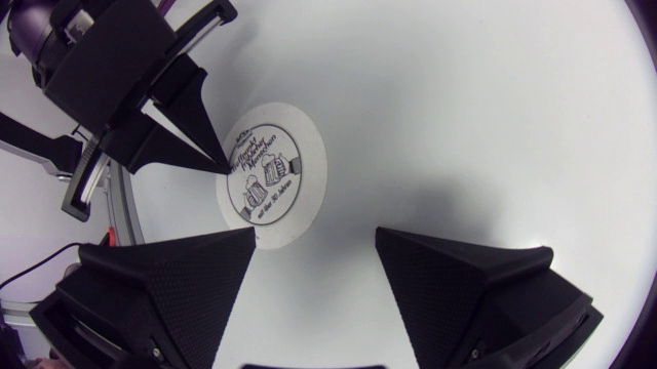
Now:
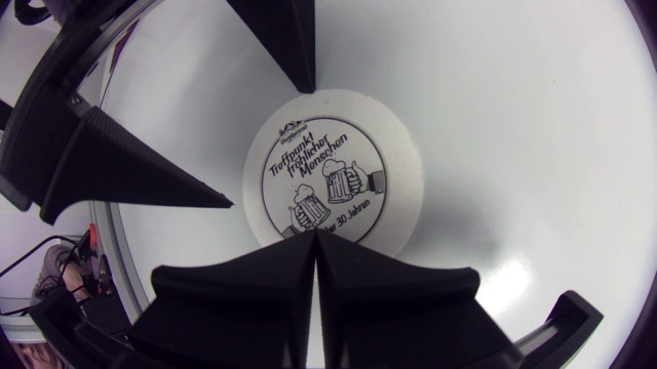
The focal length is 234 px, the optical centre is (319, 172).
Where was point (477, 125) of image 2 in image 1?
[410, 66]
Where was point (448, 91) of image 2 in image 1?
[383, 48]
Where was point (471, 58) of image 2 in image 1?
[401, 21]
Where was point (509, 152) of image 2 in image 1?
[443, 80]
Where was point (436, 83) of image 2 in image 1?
[374, 45]
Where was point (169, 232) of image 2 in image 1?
[181, 213]
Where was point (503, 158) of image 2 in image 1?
[438, 86]
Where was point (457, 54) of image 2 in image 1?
[389, 21]
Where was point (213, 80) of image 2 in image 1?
[213, 81]
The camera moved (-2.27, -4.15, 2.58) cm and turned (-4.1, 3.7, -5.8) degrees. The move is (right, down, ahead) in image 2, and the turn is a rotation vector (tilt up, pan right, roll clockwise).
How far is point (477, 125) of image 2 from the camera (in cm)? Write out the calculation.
Same point in image 1: (410, 66)
Lens distortion: too large to triangulate
Estimated depth ≈ 8.9 cm
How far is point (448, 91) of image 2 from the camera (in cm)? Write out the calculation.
Same point in image 1: (383, 48)
Lens distortion: too large to triangulate
Estimated depth ≈ 9.5 cm
